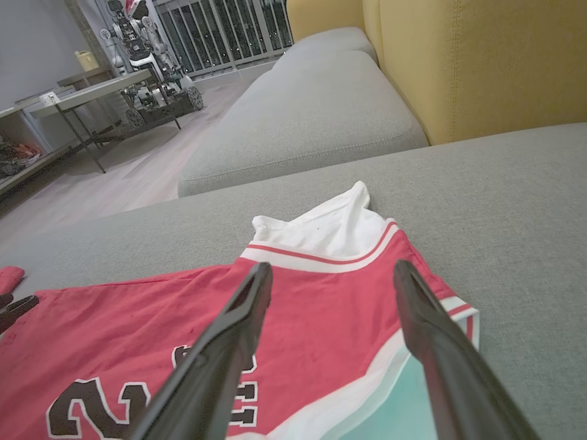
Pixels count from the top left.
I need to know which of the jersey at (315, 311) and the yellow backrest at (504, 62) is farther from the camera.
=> the yellow backrest
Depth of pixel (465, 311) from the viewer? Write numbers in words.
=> seven inches
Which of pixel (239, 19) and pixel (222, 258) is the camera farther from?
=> pixel (239, 19)
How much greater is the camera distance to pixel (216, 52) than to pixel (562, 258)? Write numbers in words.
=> one hundred thirty-seven inches
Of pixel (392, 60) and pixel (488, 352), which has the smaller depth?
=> pixel (488, 352)
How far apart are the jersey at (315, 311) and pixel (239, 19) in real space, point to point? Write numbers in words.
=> one hundred fifty-seven inches
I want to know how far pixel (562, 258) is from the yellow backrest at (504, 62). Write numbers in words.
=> fifteen inches
